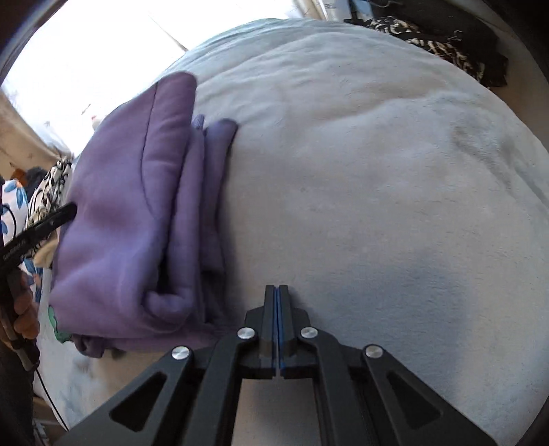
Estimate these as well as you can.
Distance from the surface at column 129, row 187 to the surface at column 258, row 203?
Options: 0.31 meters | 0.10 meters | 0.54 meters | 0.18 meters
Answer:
0.10 meters
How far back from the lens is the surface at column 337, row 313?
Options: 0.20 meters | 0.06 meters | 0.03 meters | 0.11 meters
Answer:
0.11 meters
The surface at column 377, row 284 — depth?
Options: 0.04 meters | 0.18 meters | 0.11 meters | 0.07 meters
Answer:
0.11 meters
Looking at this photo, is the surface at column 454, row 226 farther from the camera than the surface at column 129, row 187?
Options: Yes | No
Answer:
No
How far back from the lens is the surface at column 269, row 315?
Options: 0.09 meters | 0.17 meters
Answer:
0.09 meters
